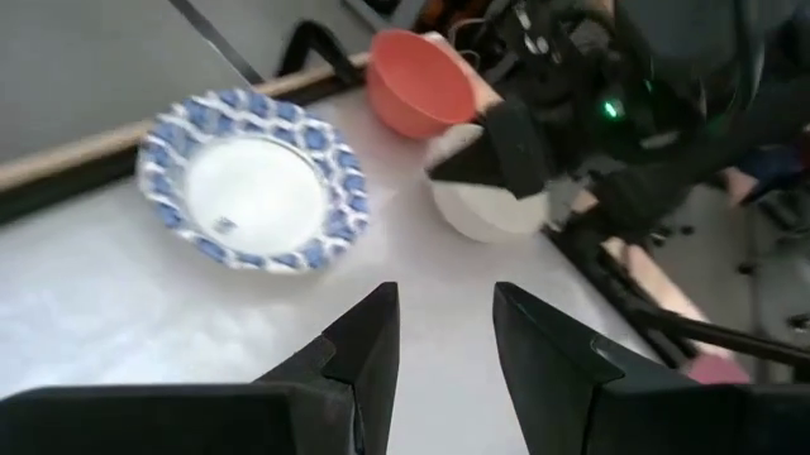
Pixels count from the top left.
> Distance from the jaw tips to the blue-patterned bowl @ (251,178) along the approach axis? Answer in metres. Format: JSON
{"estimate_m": 0.280}
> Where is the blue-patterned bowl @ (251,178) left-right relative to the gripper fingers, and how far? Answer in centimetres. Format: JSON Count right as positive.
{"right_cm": -15.9}
